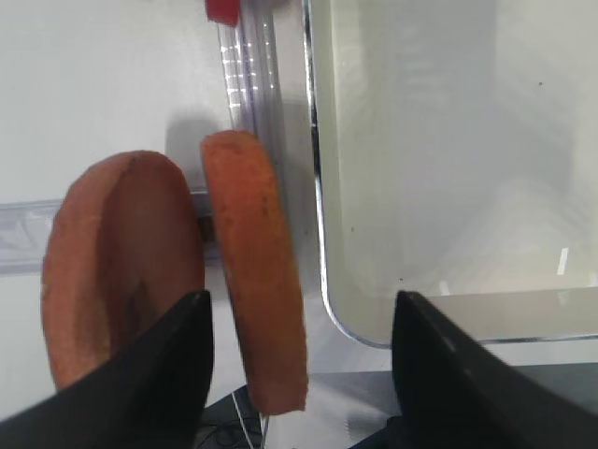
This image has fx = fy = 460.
how far away is point column 219, row 314 from the camera in this shot
A: 88 cm B: 172 cm C: 23 cm D: 45 cm
-> C
Give the depth of point column 314, row 40 relative to the camera.
A: 17 cm B: 37 cm C: 171 cm D: 80 cm
-> A
Which lies at the greater depth: point column 106, row 92 or point column 146, row 404?
A: point column 106, row 92 B: point column 146, row 404
-> A
If I'm looking through this camera, how far away is point column 144, row 131?
A: 9 cm B: 14 cm C: 28 cm D: 19 cm
-> D
How far from point column 128, row 25 is point column 106, row 92? No need to be exact.
-> 3 cm
Give the depth of point column 128, row 25 relative to the camera.
A: 26 cm B: 18 cm
-> B
Report the depth value at point column 347, row 67.
A: 40 cm B: 18 cm
-> B
Point column 144, row 131 and point column 314, row 40: distance?
A: 5 cm B: 8 cm
-> B
